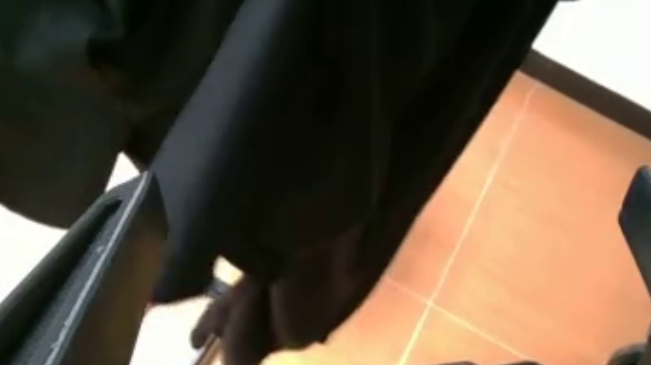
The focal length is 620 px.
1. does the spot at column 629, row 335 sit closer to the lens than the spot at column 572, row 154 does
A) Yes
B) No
A
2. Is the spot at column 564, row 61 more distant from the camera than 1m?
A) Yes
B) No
A
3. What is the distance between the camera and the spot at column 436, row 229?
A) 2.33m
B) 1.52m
B
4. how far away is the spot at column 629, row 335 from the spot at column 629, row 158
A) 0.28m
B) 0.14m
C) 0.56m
C
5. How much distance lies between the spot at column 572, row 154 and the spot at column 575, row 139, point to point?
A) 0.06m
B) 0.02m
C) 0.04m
A
